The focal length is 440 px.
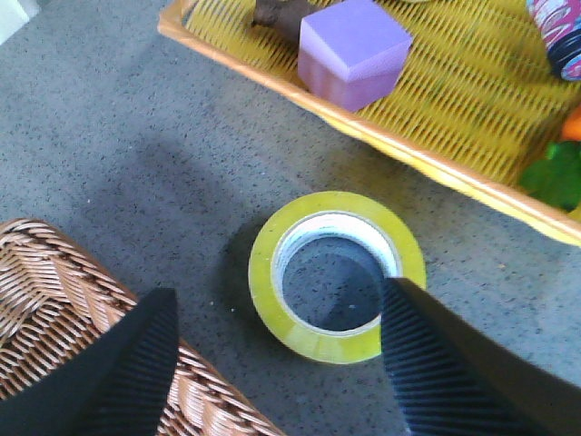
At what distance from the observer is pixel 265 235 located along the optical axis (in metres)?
0.302

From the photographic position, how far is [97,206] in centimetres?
37.5

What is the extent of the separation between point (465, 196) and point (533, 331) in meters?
0.104

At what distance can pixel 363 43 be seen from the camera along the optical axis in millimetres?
326

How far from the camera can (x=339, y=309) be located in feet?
1.052

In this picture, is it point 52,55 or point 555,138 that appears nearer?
point 555,138

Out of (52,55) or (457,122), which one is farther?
(52,55)

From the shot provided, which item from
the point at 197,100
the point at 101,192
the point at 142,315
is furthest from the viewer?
the point at 197,100

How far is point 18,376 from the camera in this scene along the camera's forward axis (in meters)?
0.311

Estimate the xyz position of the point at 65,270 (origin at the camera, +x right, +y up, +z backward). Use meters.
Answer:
(-0.147, -0.047, -0.293)

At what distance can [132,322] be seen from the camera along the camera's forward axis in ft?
0.302

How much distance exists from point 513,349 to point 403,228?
108 millimetres

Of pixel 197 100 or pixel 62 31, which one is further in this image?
pixel 62 31

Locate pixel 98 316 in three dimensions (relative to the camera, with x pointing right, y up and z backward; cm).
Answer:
(-13.2, -8.1, -30.6)

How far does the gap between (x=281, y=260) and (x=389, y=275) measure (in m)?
0.076

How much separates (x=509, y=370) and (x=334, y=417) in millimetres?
249

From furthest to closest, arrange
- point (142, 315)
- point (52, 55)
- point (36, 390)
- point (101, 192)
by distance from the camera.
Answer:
point (52, 55) → point (101, 192) → point (142, 315) → point (36, 390)

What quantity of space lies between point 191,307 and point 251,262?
7.2 cm

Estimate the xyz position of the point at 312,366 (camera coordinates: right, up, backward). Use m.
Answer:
(0.015, -0.116, -0.307)

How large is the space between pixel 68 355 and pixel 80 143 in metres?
0.185

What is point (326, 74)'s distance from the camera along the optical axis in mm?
346

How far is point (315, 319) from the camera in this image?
0.319 meters

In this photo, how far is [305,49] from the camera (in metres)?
0.355
